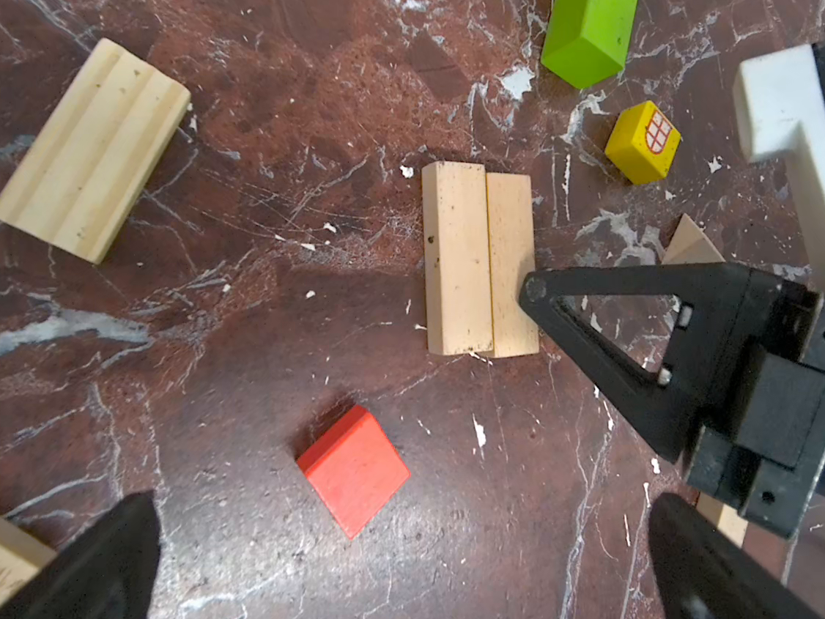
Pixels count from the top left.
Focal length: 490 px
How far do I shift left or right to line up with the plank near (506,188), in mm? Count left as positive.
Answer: -46
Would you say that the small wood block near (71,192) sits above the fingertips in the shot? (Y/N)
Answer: Y.
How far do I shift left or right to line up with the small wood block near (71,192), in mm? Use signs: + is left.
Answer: +99
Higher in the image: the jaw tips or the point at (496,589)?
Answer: The jaw tips.
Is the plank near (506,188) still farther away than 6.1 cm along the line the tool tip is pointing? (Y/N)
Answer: Y.
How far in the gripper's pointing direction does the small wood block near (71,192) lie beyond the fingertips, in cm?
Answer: 7.8
